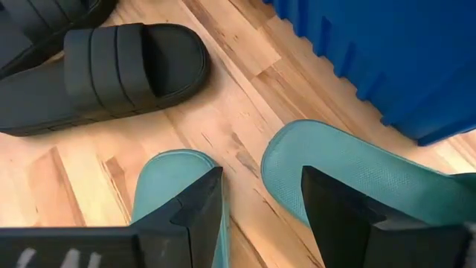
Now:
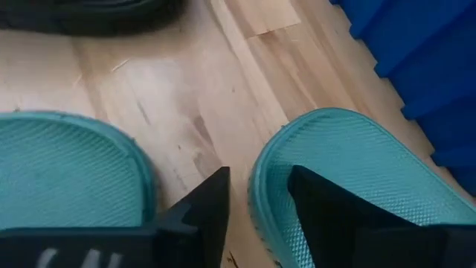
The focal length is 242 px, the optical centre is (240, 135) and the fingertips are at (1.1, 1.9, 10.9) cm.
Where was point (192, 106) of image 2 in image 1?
[228, 128]
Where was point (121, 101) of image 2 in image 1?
[194, 136]
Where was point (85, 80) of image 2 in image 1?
[175, 130]
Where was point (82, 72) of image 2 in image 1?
[173, 126]
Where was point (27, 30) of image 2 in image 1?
[144, 113]
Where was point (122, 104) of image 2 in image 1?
[195, 137]
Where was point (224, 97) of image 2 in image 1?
[244, 119]
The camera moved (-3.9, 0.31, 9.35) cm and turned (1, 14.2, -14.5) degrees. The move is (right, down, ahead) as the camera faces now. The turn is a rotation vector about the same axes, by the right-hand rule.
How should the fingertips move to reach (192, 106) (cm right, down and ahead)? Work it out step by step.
In image 1: (228, 128)
Lens distortion: small
With the camera's turn undone = (228, 128) rotated by (-1, -14.2, 14.5) degrees = (168, 121)
Shift in x = 168 - 192 = -24 px
Pixels from centre = 168 - 240 = -72 px
Depth = (focal length * move right - pixels from centre * move ahead) / shift = (242 * (-3.9) - (-72) * 9.35) / (-24) = (-943.8 - (-673.2)) / (-24) = -270.6 / (-24) = 11.3 cm
Right of the camera = (x - centre x) * depth / focal length = (192 - 240) * 11.3 / 242 = -2.2 cm
Down from the camera = (y - centre y) * depth / focal length = (106 - 135) * 11.3 / 242 = -1.4 cm
Offset = (right, down, depth) - fingertips = (-2.2, -1.4, 11.3) - (1.1, 1.9, 10.9) = (-3.3, -3.3, 0.4) cm
Between the fingers? no
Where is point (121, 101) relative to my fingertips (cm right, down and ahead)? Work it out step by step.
In image 1: (194, 136)
Lens distortion: small
With the camera's turn undone = (194, 136) rotated by (-1, -14.2, 14.5) degrees = (129, 120)
Shift in y = 120 - 101 = 19 px
Pixels from centre = 120 - 135 = -15 px
Depth = (focal length * move down - pixels from centre * move ahead) / shift = (242 * 0.31 - (-15) * 9.35) / 19 = (75.02 - (-140.25)) / 19 = 215.27 / 19 = 11.3 cm
Right of the camera = (x - centre x) * depth / focal length = (121 - 240) * 11.3 / 242 = -5.6 cm
Down from the camera = (y - centre y) * depth / focal length = (101 - 135) * 11.3 / 242 = -1.6 cm
Offset = (right, down, depth) - fingertips = (-5.6, -1.6, 11.3) - (1.1, 1.9, 10.9) = (-6.7, -3.5, 0.4) cm
Between the fingers? no
